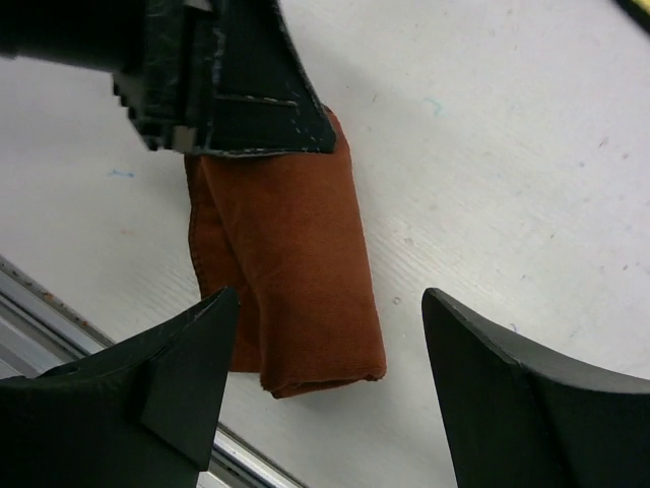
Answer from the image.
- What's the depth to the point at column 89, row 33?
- 4.7 inches
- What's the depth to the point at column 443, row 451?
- 8.8 inches
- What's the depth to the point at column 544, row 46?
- 9.8 inches
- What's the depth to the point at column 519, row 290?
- 9.1 inches
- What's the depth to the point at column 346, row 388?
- 9.0 inches
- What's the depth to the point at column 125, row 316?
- 9.2 inches
